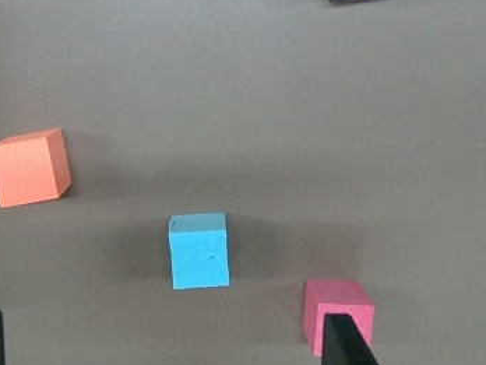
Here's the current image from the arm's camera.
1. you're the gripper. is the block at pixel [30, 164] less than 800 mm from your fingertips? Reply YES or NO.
YES.
